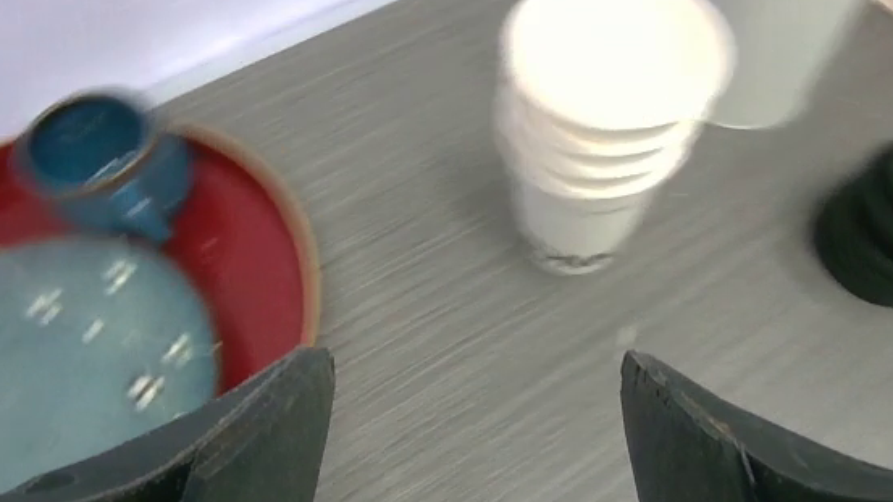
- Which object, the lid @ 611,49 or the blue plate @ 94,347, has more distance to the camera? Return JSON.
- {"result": "blue plate"}
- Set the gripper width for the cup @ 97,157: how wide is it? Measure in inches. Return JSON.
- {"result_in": 3.6}
